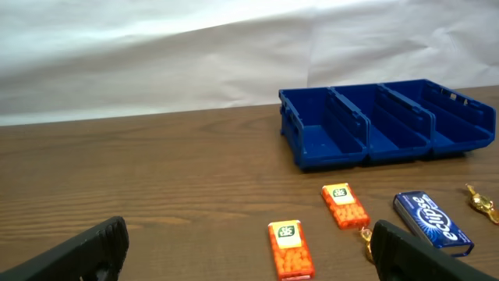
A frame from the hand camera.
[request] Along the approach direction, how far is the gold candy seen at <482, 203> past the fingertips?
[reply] 19.2 centimeters
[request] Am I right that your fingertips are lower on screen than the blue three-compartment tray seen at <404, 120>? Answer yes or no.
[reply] Yes
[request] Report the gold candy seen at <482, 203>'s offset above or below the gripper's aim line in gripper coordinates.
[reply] Down by 13.3 centimeters
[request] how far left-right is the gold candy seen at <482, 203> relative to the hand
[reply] Right by 28.3 centimeters
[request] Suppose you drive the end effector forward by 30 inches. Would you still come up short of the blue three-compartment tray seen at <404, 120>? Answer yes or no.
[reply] No
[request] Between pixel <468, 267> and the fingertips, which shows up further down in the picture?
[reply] Pixel <468, 267>
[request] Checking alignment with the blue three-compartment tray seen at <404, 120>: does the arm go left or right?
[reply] Right
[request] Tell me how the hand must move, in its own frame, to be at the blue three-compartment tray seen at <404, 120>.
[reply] Right by 24.4 centimeters / down by 8.1 centimeters / forward by 33.3 centimeters
